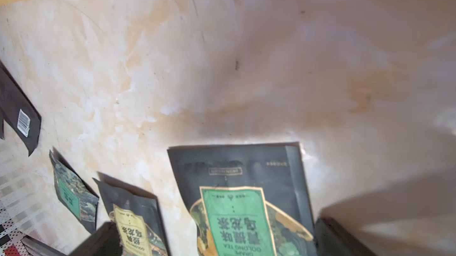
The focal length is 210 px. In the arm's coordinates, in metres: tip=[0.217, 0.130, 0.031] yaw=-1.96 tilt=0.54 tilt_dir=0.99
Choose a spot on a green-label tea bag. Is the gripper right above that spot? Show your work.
Green-label tea bag: at (243, 189)
Where the gripper would land: (241, 199)
Gap right in the picture ~ 0.000 m
Gap up in the picture ~ 0.005 m
Picture right, in the arm's axes = (cos(yaw), sin(yaw)) = (cos(-1.96), sin(-1.96)) = (-0.379, -0.925)
Picture up, in the arm's axes = (-sin(yaw), cos(yaw)) = (0.925, -0.379)
Move = gap right * picture right + gap up * picture up = 0.000 * (-0.379, -0.925) + 0.005 * (0.925, -0.379) = (0.005, -0.002) m
Goal = tip + move = (0.217, 0.130) + (0.005, -0.002) = (0.222, 0.128) m
Distance to move = sqrt(0.005**2 + (-0.002)**2) = 0.005 m
Lined up (within 0.02 m)? 0.005 < 0.02, so yes
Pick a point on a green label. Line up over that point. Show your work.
Green label: at (236, 213)
Where the gripper would land: (241, 199)
Gap right in the picture ~ -0.003 m
Gap up in the picture ~ -0.011 m
Picture right, in the arm's axes = (cos(yaw), sin(yaw)) = (cos(-1.96), sin(-1.96)) = (-0.379, -0.925)
Picture up, in the arm's axes = (-sin(yaw), cos(yaw)) = (0.925, -0.379)
Move = gap right * picture right + gap up * picture up = -0.003 * (-0.379, -0.925) + (-0.011) * (0.925, -0.379) = (-0.009, 0.007) m
Goal = tip + move = (0.217, 0.130) + (-0.009, 0.007) = (0.208, 0.137) m
Distance to move = sqrt((-0.009)**2 + 0.007**2) = 0.011 m
Lined up before moving (within 0.02 m)? 0.011 < 0.02, so yes
